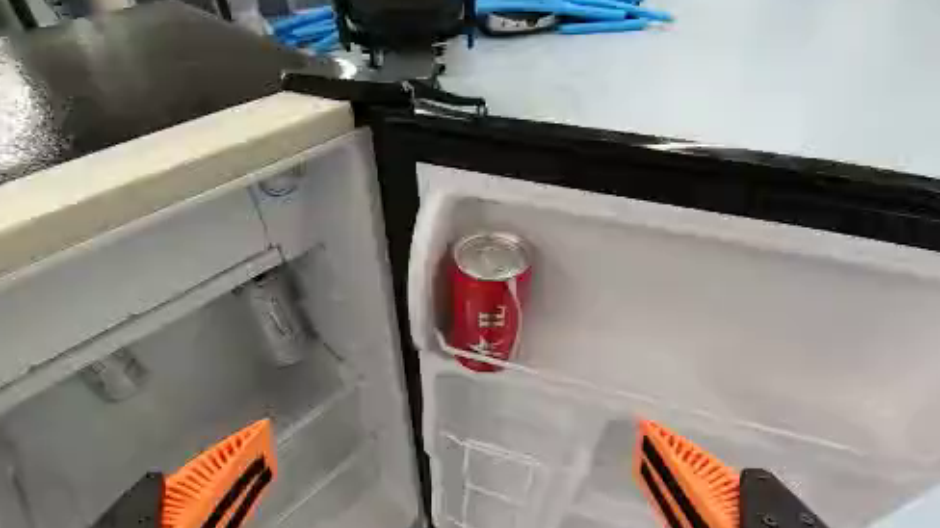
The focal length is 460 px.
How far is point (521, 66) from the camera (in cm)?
254.1
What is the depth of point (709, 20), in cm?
307.1
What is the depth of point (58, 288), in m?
0.301
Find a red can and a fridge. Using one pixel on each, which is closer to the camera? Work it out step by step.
Red can: pixel (490, 299), depth ≈ 31.0 cm
Fridge: pixel (29, 168), depth ≈ 25.5 cm
Comparison: 25.5 < 31.0
Closer: fridge
